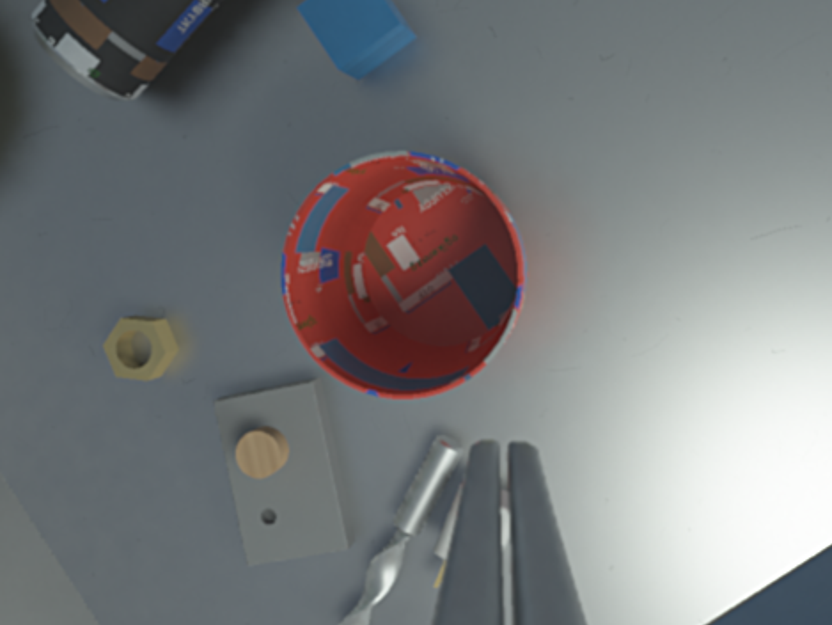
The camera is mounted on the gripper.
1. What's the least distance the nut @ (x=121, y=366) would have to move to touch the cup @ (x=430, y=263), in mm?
88
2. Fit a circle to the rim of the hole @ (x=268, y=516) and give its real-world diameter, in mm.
7
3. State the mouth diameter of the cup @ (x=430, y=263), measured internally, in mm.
81
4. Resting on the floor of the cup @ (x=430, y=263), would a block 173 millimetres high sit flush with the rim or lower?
no
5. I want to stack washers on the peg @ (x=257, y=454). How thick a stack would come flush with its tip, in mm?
11
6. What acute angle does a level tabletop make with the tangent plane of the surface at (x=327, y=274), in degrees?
84
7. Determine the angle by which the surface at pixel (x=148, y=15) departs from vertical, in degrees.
45
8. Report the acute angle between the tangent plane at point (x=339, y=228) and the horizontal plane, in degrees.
84
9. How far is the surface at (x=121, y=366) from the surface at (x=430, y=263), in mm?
142
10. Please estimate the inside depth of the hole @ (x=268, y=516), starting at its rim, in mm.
5
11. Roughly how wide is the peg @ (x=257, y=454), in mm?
19
